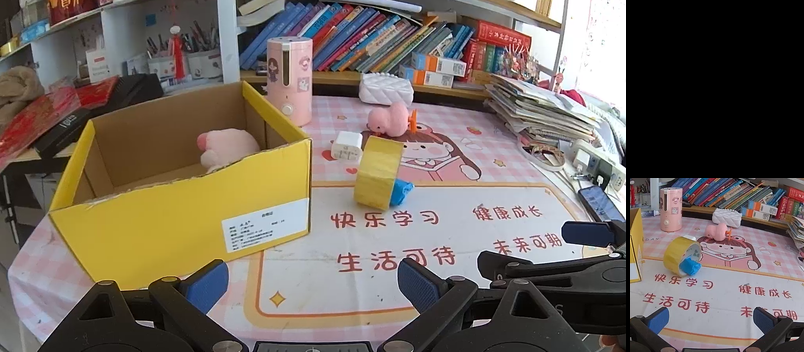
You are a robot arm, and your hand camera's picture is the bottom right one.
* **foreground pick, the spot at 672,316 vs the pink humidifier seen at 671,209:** The spot at 672,316
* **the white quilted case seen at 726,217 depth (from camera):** 595 mm
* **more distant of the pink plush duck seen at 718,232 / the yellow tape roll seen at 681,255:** The pink plush duck
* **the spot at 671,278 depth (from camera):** 325 mm
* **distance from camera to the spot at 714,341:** 217 mm
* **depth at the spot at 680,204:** 487 mm
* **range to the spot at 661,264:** 359 mm
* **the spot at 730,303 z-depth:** 290 mm
